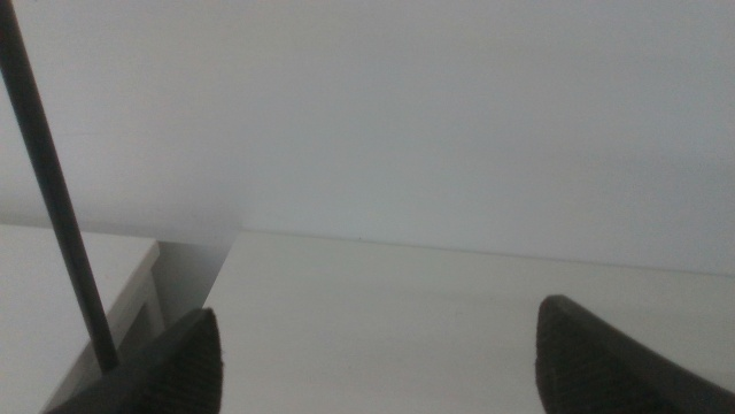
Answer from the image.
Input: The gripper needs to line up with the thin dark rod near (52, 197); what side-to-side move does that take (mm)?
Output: left 239 millimeters
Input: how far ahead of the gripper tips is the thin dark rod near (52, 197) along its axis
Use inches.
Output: approximately 11 inches
